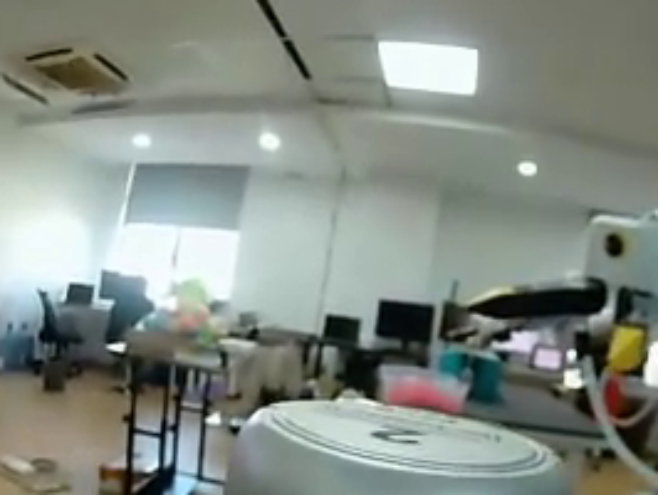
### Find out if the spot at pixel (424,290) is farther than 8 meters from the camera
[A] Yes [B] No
B

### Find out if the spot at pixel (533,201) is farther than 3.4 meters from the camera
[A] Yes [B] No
A

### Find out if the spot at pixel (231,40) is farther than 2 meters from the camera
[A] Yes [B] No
A

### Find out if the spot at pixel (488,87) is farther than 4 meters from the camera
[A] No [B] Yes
A

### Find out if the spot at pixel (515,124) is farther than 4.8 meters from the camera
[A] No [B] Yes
A

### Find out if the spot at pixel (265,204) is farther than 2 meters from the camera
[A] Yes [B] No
A

